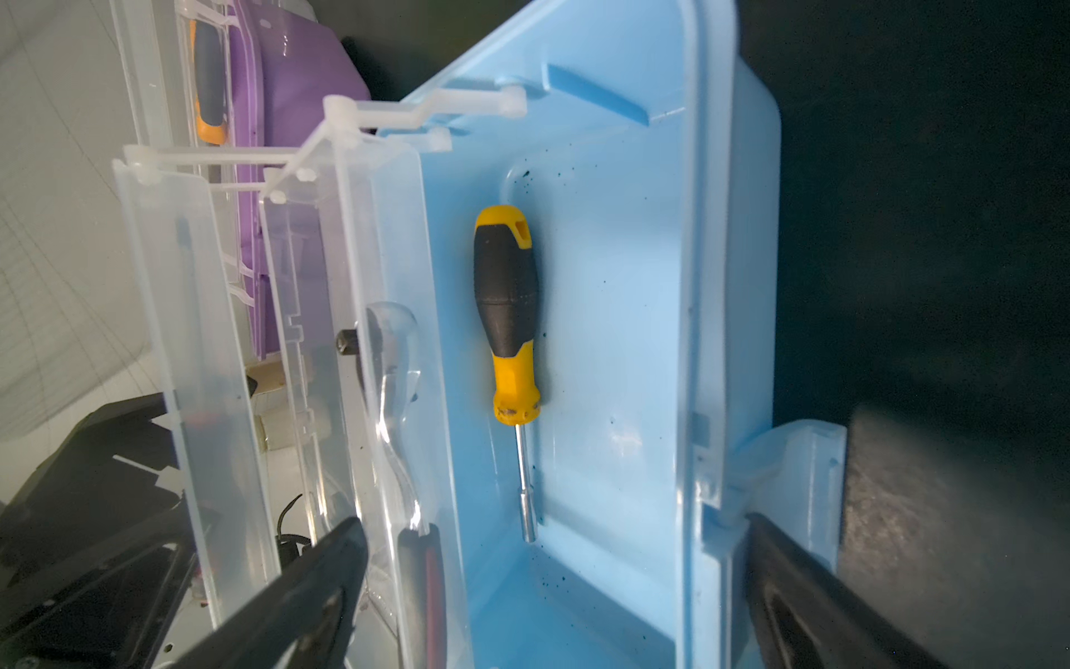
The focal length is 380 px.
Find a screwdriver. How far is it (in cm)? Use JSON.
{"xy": [507, 280], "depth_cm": 18.0}
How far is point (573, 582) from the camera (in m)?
0.213
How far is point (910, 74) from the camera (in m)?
0.100
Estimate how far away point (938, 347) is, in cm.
10.3
